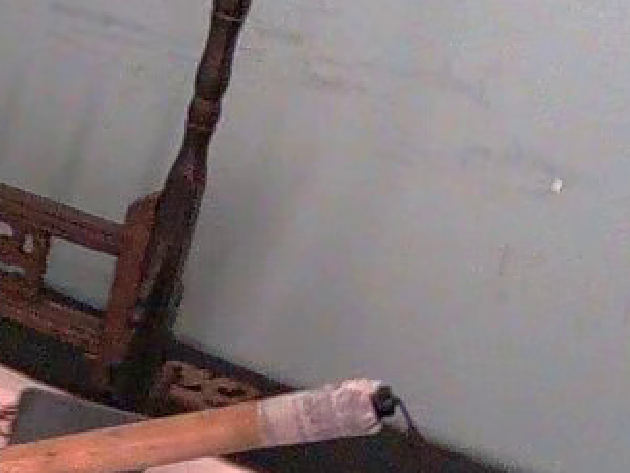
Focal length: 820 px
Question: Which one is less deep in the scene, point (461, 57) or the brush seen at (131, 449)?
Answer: The brush seen at (131, 449).

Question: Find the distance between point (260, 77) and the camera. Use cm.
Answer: 41.5 cm.

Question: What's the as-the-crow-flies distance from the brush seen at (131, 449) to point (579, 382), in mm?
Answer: 278 mm.

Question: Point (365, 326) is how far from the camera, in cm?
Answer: 44.5 cm.

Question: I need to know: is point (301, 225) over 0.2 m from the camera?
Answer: Yes.

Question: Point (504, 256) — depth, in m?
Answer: 0.414 m.

